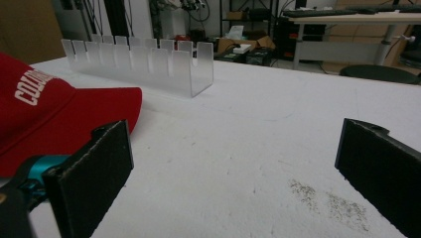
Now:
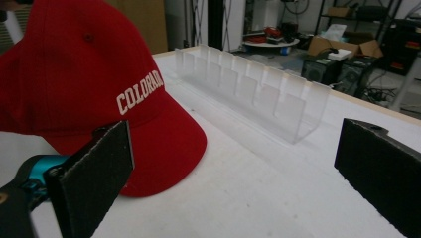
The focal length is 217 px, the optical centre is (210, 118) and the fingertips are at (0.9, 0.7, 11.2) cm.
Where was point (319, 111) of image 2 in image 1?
[210, 72]
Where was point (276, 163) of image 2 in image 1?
[176, 113]
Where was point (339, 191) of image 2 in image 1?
[231, 119]
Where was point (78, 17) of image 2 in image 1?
out of view
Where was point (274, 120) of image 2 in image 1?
[171, 84]
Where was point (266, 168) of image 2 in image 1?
[166, 118]
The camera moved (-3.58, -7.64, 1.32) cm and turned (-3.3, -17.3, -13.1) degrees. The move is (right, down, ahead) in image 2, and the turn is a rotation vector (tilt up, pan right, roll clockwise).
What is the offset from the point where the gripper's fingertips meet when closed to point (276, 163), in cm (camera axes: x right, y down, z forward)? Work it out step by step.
Same point in image 1: (176, 113)
Lens distortion: small
With the camera's turn undone = (176, 113) rotated by (3.3, 17.3, 13.1) degrees = (245, 100)
Disparity in y = 100 - 163 = -63 px
Pixels from centre = 100 - 118 = -18 px
Depth = (focal length · move down - pixels from centre · move ahead) / disparity = (217 · (-7.64) - (-18) · 1.32) / (-63) = (-1657.88 - (-23.76)) / (-63) = -1634.12 / (-63) = 25.9 cm
Right of the camera = (x - centre x) · depth / focal length = (276 - 210) · 25.9 / 217 = 7.9 cm
Down from the camera = (y - centre y) · depth / focal length = (163 - 118) · 25.9 / 217 = 5.4 cm
Offset = (right, down, depth) - fingertips = (7.9, 5.4, 25.9) - (0.9, 0.7, 11.2) = (7.0, 4.7, 14.7) cm
Between the fingers? no
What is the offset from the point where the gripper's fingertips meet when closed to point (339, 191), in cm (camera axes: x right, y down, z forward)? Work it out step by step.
Same point in image 1: (231, 119)
Lens distortion: small
With the camera's turn undone = (231, 119) rotated by (3.3, 17.3, 13.1) degrees = (301, 119)
Disparity in y = 119 - 191 = -72 px
Pixels from centre = 119 - 118 = 1 px
Depth = (focal length · move down - pixels from centre · move ahead) / disparity = (217 · (-7.64) - 1 · 1.32) / (-72) = (-1657.88 - 1.32) / (-72) = -1659.2 / (-72) = 23.0 cm
Right of the camera ≈ 13.8 cm
Down from the camera ≈ 7.9 cm
Offset = (right, down, depth) - fingertips = (13.8, 7.9, 23.0) - (0.9, 0.7, 11.2) = (12.9, 7.2, 11.8) cm
Between the fingers? no
